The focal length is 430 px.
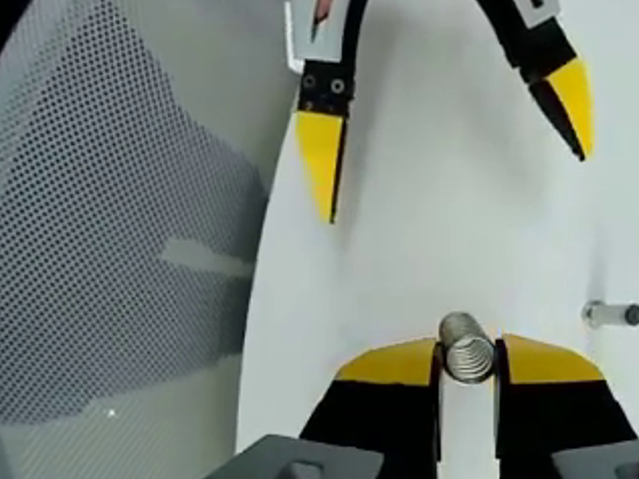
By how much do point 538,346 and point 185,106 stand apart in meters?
0.233

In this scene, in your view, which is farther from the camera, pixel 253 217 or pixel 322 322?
pixel 253 217

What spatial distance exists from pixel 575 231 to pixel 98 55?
0.295 metres

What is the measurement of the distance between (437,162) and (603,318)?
137 millimetres

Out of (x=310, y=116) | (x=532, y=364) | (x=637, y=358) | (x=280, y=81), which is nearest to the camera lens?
(x=532, y=364)

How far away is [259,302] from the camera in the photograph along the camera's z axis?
272 mm

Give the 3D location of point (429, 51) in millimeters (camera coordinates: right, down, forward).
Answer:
(72, -130, 268)

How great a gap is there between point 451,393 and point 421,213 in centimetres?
11.0

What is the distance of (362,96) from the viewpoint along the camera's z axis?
27.6cm

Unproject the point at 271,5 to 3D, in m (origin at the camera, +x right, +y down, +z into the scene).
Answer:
(-0.043, -0.162, 0.274)

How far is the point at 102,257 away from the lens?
0.741 ft

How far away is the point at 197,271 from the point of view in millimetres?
277

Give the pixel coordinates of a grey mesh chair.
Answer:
(96, 281)

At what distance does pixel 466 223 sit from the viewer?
244 millimetres

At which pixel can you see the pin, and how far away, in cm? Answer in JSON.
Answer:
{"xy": [609, 316], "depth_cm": 17.9}

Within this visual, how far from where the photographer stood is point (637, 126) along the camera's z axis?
0.719 feet

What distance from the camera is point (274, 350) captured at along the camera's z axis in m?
0.264

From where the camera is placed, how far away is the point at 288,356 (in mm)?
261

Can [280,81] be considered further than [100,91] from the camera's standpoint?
Yes
